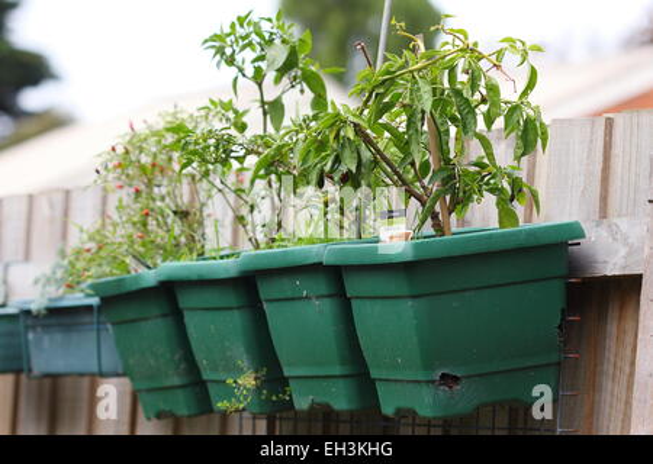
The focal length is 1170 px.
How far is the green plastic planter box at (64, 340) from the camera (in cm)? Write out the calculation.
Edge pixels: (18, 305), (123, 373)
Actual size ≈ 37.6 cm
Apparent size = √((123 − 18)² + (373 − 305)²) = 125 px
Distance = focal length × actual size ÷ apparent size = 1170 × 37.6 ÷ 125 = 351.9 cm
